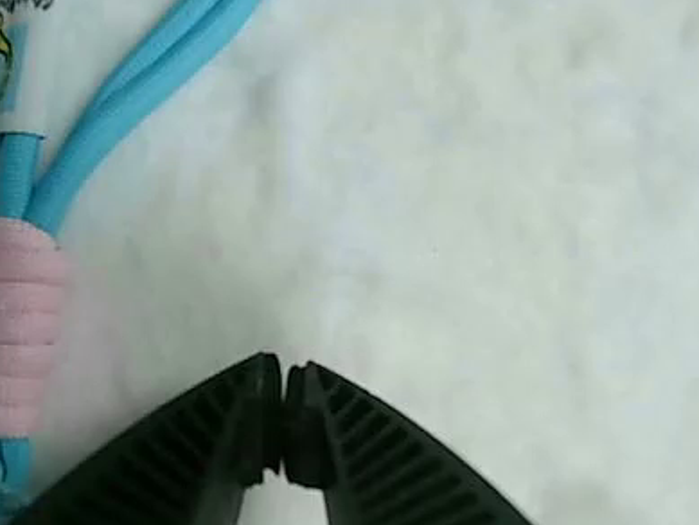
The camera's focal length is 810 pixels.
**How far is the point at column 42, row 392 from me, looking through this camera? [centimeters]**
15.5

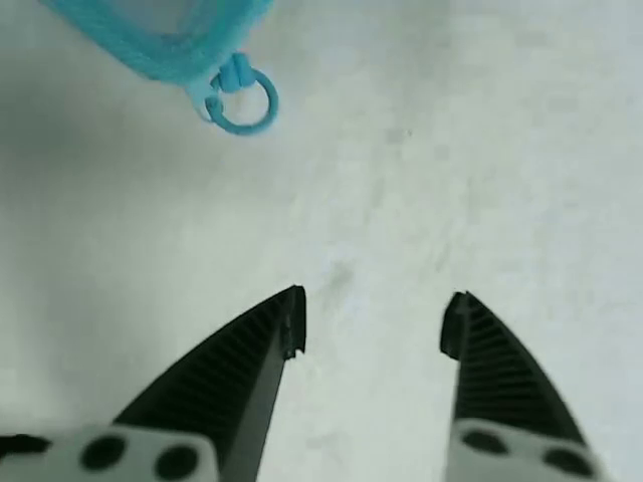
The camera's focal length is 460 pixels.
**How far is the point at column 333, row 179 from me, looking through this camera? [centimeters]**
21.3

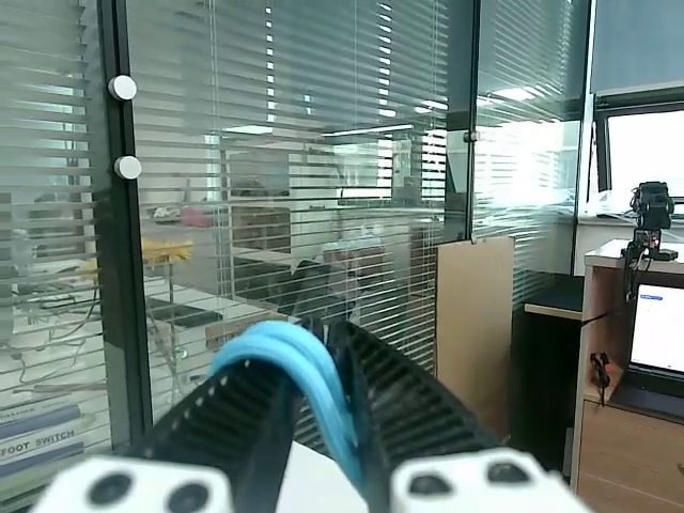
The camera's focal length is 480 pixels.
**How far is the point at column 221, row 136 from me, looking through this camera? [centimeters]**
72.0

